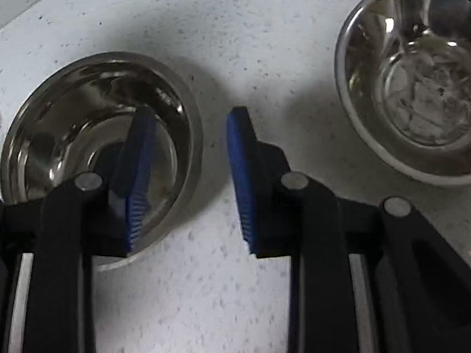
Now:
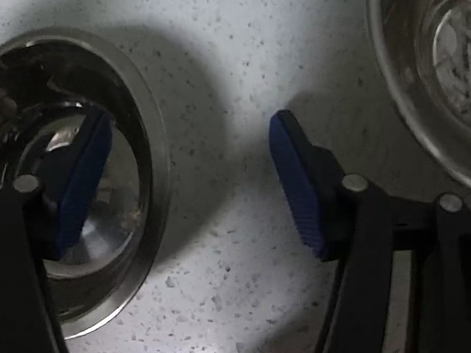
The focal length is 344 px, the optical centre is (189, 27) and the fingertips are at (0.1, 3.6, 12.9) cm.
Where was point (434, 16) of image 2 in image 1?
[390, 62]
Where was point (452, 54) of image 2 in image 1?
[402, 89]
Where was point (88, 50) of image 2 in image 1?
[151, 71]
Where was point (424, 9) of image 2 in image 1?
[380, 57]
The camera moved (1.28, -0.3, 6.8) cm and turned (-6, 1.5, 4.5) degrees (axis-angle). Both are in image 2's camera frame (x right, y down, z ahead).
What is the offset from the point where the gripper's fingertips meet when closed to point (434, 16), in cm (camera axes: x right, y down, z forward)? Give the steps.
Match in image 1: (390, 62)
Lens distortion: too large to triangulate
Estimated depth ≈ 12.4 cm
Right of the camera ≈ 10.8 cm
Down from the camera ≈ -0.5 cm
From the fingertips = (right, down, depth) - fingertips = (10.8, -0.5, 12.4) - (0.1, 3.6, 12.9) = (10.7, -4.1, -0.5) cm
If I closed now, would that point be between the fingertips? no
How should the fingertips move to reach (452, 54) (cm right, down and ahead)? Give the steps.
Match in image 1: (402, 89)
Lens distortion: too large to triangulate
Estimated depth ≈ 11.5 cm
Right of the camera ≈ 11.2 cm
Down from the camera ≈ 1.2 cm
From the fingertips = (right, down, depth) - fingertips = (11.2, 1.2, 11.5) - (0.1, 3.6, 12.9) = (11.1, -2.4, -1.4) cm
If I closed now, would that point be between the fingertips? no
